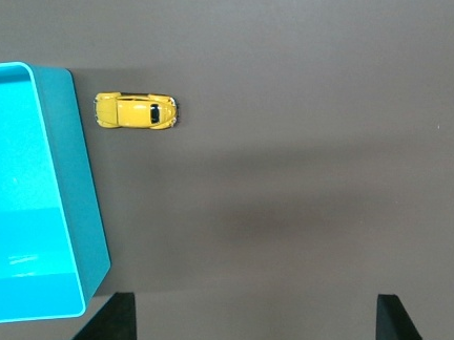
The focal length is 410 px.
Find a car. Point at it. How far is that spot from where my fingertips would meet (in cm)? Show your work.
Where the fingertips would meet: pixel (258, 301), depth ≈ 16.4 cm
Car: pixel (118, 110), depth ≈ 51.4 cm
Ahead = object depth − fingertip depth = 51.4 − 16.4 = 35.0 cm
Right of the fingertips ≈ -19.9 cm
Down from the fingertips ≈ -10.9 cm
Total distance = √(ahead² + right² + down²) = √(35.0² + (-19.9)² + (-10.9)²) = 41.7 cm
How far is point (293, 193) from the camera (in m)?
0.58
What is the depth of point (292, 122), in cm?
55.3
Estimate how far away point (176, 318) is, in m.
0.62
